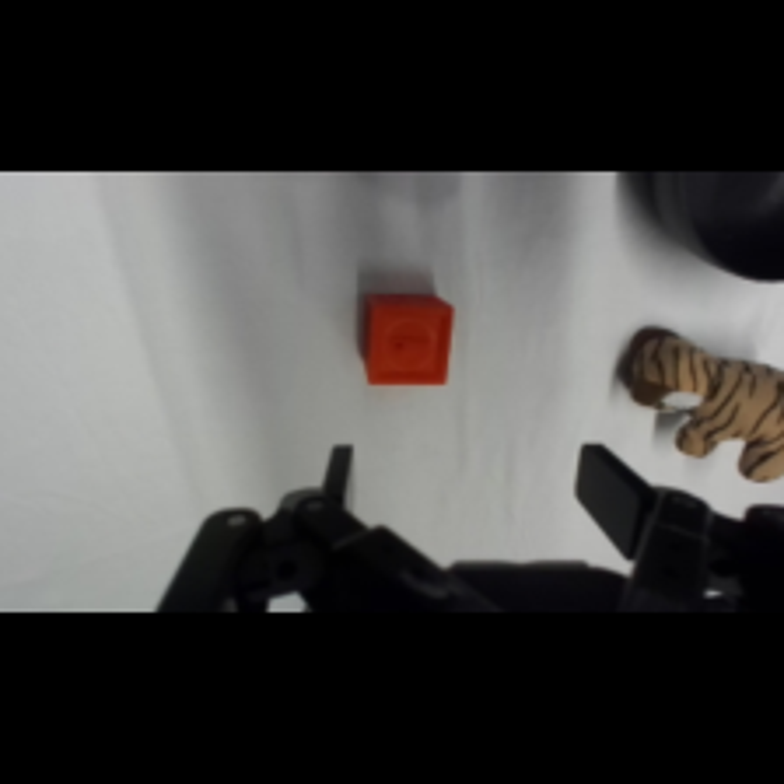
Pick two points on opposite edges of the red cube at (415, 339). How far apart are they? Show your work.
Real size ~ 5.9 cm
Endpoints: (362, 339), (449, 339)
Size in the image = 449 - 362 = 87 px
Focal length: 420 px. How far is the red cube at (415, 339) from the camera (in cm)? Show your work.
Distance = focal length * real size / size in the image = 420 * 5.9 / 87 = 28.5 cm
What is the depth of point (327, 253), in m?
0.308
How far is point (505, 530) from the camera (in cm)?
41.2
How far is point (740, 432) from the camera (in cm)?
32.0
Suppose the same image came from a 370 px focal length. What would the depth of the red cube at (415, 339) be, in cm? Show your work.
Distance = focal length * real size / size in the image = 370 * 5.9 / 87 = 25.1 cm
